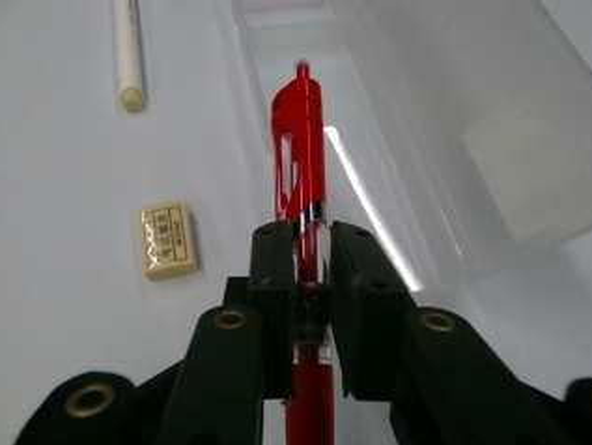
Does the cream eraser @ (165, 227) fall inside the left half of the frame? yes
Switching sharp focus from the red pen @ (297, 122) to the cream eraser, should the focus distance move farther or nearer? farther
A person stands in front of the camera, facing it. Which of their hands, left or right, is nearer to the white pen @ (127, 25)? right
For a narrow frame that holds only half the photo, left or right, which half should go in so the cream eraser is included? left
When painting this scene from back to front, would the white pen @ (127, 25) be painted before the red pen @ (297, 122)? yes
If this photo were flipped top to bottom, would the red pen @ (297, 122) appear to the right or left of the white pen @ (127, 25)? right
